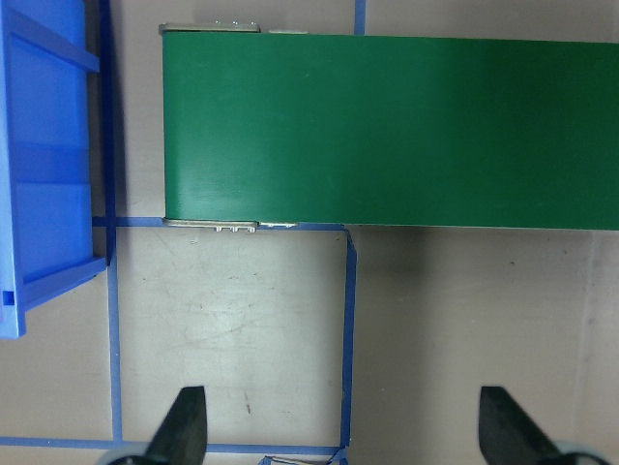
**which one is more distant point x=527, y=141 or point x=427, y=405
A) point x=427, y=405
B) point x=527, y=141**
A

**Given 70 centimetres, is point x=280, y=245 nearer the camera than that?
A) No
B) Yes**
B

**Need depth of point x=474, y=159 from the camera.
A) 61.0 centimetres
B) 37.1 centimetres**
B

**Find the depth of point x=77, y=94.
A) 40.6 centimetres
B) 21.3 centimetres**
A

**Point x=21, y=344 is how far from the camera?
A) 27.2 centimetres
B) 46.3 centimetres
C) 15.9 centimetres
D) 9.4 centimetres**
B

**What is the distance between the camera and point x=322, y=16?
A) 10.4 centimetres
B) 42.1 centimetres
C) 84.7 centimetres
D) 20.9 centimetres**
B

